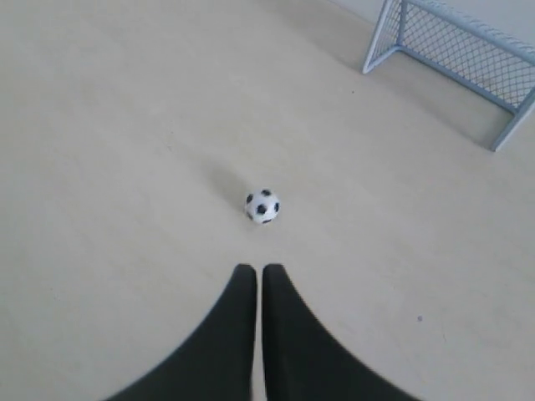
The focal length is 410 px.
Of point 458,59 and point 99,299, point 458,59 is higher.
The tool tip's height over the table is 262 millimetres.
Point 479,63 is 43 millimetres above the table.
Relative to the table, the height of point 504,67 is 59 millimetres.
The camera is 378 millimetres above the table.
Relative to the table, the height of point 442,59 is 21 millimetres.
